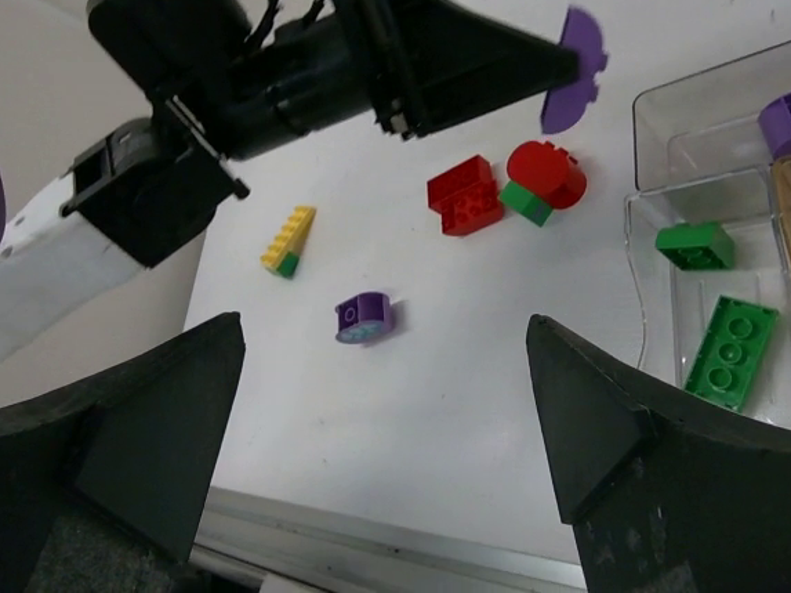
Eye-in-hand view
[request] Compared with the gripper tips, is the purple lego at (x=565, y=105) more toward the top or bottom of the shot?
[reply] Top
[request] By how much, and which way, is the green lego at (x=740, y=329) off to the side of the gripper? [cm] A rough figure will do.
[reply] Right 20 cm
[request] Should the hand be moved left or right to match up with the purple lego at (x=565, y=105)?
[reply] Right
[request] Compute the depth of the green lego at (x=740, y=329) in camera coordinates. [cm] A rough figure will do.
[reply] Roughly 32 cm
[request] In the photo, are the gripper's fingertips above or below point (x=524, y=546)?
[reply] Above
